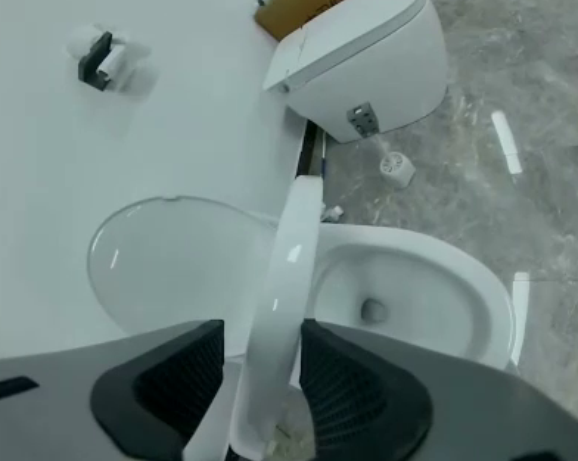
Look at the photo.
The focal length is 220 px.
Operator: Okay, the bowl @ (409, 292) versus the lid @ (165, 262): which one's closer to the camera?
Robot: The lid.
